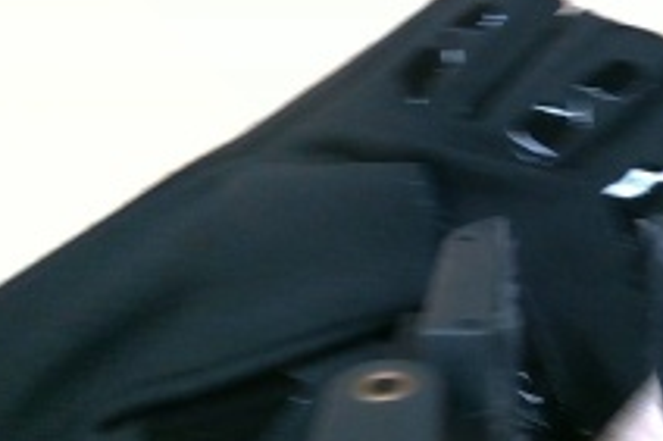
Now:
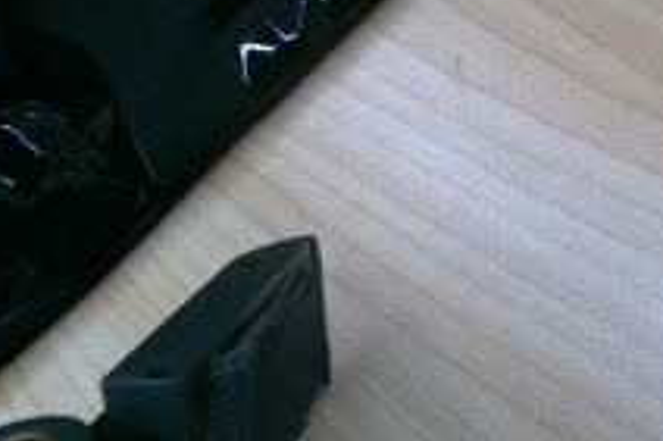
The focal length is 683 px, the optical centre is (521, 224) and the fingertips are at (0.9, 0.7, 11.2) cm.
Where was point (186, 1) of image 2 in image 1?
[605, 236]
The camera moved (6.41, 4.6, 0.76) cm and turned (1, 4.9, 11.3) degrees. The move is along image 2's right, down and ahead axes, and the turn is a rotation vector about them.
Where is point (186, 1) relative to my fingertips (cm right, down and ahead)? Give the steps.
Same point in image 1: (605, 236)
Lens distortion: small
Without the rotation = (605, 236) rotated by (-1, -4.9, -11.3) degrees = (548, 237)
Parallax in x = 548 - 186 = 362 px
Pixels from centre = 548 - 521 = 27 px
Depth = (focal length · move right - pixels from centre · move ahead) / parallax = (683 · 6.41 - 27 · 0.76) / 362 = (4378.03 - 20.52) / 362 = 4357.51 / 362 = 12.0 cm
Right of the camera = (x - centre x) · depth / focal length = (186 - 521) · 12.0 / 683 = -5.9 cm
Down from the camera = (y - centre y) · depth / focal length = (1 - 224) · 12.0 / 683 = -3.9 cm
From the fingertips = (right, down, depth) - fingertips = (-5.9, -3.9, 12.0) - (0.9, 0.7, 11.2) = (-6.8, -4.6, 0.8) cm
Between the fingers? no
